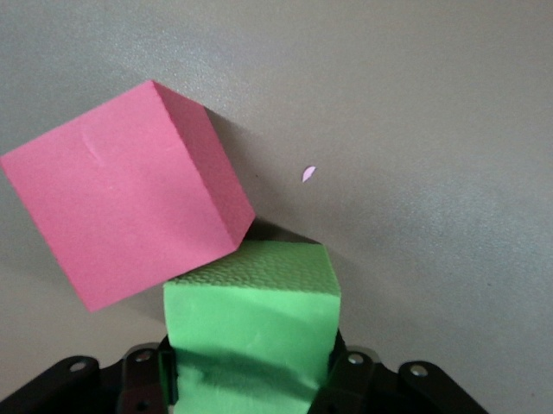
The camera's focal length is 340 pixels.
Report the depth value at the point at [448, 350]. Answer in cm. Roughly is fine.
The depth is 18cm.
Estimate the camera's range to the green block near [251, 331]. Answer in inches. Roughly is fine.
4in or so.
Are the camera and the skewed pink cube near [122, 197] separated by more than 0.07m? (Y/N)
Y.
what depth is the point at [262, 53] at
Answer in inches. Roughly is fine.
About 6in.
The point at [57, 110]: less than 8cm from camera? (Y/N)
N.
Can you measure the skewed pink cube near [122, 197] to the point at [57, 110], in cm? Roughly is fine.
roughly 9cm
